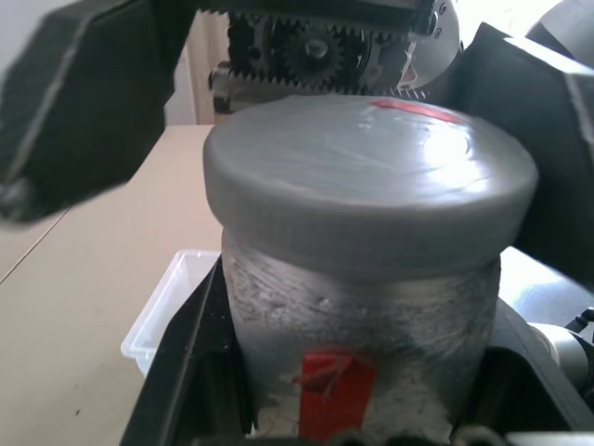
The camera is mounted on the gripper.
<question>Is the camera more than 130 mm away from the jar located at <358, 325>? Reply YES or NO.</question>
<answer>NO.</answer>
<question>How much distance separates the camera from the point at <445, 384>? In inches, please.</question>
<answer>2.4 in.</answer>
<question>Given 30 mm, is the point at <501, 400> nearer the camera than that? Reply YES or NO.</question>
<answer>NO.</answer>
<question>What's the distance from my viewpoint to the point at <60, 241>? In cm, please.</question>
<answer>36.5 cm.</answer>
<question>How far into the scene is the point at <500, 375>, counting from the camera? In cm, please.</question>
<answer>6.3 cm.</answer>
